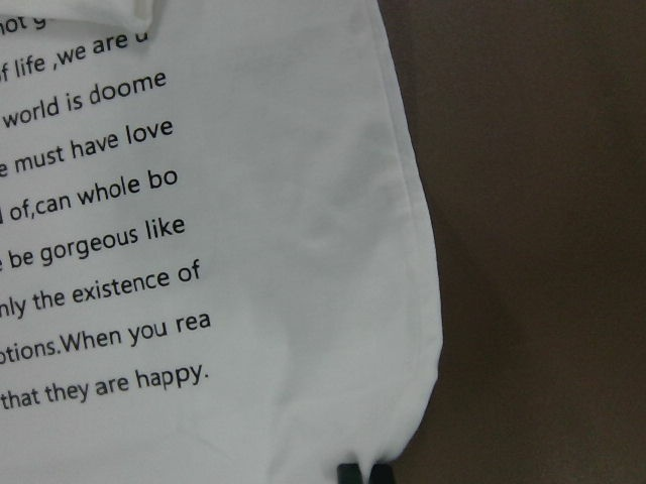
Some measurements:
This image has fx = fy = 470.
> Say the depth of the spot at pixel (147, 198). (Unit: millimeters) Tell me briefly.
The spot at pixel (147, 198) appears at a camera distance of 214 mm.
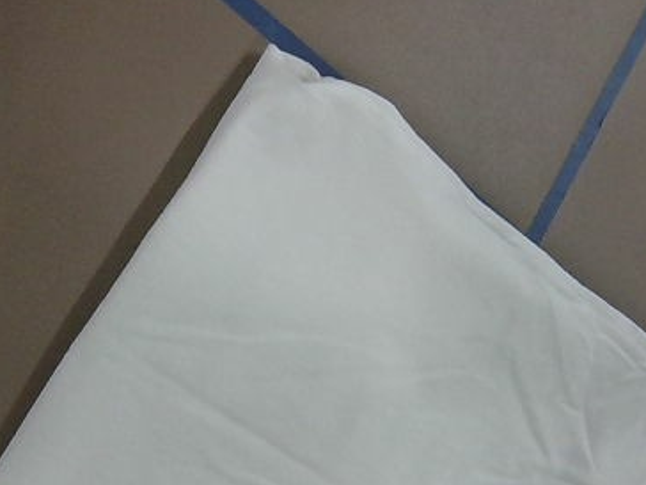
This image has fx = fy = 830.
> Say the depth of the spot at pixel (641, 361). (Unit: millimeters) Tell me briefly.
The spot at pixel (641, 361) appears at a camera distance of 442 mm.
